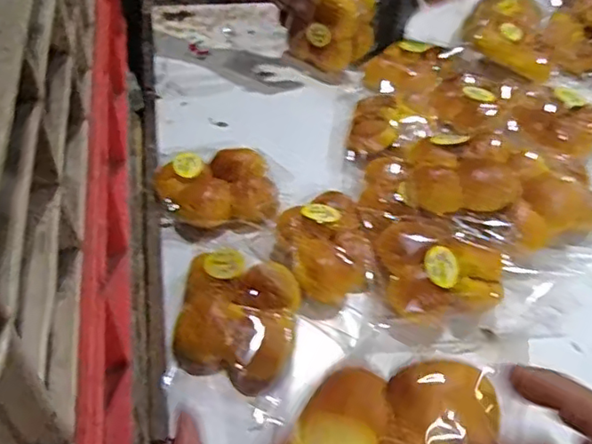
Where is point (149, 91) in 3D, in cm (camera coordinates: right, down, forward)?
(-20.1, -18.0, 82.3)

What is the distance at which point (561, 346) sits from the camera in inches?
23.14

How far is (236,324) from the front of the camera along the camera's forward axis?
0.55 m

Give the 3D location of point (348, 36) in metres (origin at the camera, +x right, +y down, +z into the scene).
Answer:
(0.072, -0.256, 0.828)

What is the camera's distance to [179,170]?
0.65m

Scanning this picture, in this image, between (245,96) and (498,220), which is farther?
(245,96)

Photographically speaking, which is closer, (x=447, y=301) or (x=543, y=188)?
(x=447, y=301)

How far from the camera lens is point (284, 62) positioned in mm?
883

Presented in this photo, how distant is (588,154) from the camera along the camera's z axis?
2.451 feet

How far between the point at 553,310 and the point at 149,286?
406mm

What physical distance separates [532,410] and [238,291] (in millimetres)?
351

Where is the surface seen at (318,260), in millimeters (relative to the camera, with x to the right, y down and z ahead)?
(22, 37, 579)

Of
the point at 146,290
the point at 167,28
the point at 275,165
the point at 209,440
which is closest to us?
the point at 209,440

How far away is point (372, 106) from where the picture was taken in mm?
749

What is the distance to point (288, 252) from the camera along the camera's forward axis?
586 millimetres

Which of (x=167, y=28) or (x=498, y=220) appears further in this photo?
(x=167, y=28)

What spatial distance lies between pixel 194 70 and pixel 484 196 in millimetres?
454

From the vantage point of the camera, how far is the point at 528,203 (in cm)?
62.2

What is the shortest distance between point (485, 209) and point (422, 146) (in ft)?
0.33

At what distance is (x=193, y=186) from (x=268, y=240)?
0.329ft

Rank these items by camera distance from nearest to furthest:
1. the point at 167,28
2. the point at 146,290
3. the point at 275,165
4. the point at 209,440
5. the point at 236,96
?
the point at 209,440, the point at 146,290, the point at 275,165, the point at 236,96, the point at 167,28

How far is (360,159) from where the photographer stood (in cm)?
70.0

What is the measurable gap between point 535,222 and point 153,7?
0.68 meters
